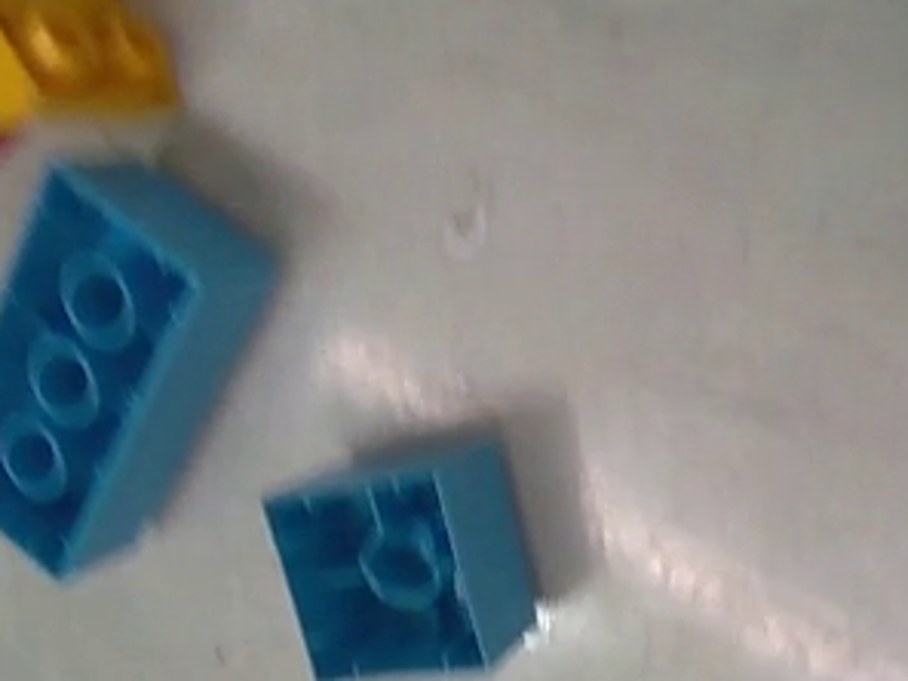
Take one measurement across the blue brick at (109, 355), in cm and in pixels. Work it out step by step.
Actual span: about 6.7 cm
Endpoints: (31, 552), (179, 182)
Span in the image = sqrt((179 - 31)^2 + (552 - 182)^2) = 399 px
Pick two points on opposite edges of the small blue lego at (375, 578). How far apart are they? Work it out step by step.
Actual span: about 3.7 cm
Endpoints: (293, 598), (523, 544)
Span in the image = sqrt((523 - 293)^2 + (598 - 544)^2) = 236 px
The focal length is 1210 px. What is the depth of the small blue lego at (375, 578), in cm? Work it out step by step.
Distance = focal length * actual span / span in the image = 1210 * 3.7 / 236 = 19.0 cm
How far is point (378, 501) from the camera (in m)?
0.18
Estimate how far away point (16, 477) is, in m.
0.20
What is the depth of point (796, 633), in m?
0.18
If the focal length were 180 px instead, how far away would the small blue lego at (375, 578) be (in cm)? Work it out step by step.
Distance = focal length * actual span / span in the image = 180 * 3.7 / 236 = 2.8 cm
